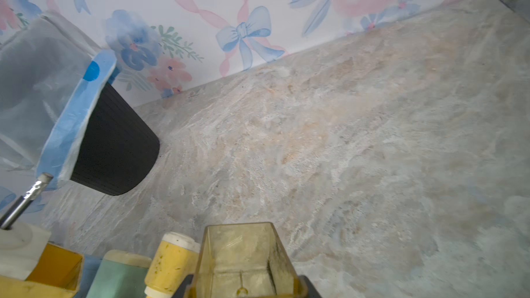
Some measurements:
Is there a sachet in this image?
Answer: no
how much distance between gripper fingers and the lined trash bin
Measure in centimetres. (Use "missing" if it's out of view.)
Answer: about 41.4 centimetres
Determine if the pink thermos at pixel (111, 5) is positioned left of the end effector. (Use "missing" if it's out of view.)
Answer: missing
